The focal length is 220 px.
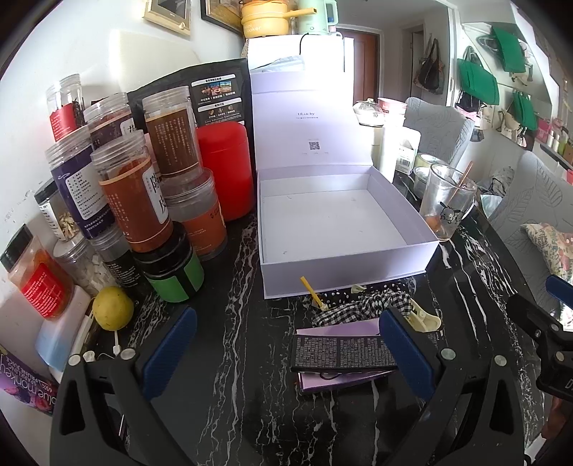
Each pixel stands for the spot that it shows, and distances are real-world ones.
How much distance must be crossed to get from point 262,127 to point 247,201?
0.165m

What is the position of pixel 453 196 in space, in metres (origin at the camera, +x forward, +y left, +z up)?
(0.239, -0.238, 0.065)

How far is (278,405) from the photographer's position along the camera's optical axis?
6.33 inches

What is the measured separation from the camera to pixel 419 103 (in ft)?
2.190

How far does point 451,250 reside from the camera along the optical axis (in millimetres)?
288

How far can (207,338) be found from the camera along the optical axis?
0.699ft

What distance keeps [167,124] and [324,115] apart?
13.03 inches

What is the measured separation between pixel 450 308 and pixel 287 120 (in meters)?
0.431

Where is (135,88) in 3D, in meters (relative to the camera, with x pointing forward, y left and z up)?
(0.264, 0.283, 0.292)

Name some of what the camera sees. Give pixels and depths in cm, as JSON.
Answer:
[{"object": "lilac box", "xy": [340, 214], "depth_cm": 35.7}]

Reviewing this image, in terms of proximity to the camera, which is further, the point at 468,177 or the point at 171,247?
the point at 468,177

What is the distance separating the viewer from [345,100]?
0.416 m

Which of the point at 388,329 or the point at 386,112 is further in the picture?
the point at 386,112

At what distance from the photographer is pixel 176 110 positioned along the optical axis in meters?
0.187

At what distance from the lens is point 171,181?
0.232 metres

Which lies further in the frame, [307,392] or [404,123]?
[404,123]

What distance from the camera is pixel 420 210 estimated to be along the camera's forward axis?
0.315m

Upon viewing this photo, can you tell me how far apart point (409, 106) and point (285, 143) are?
74.5cm
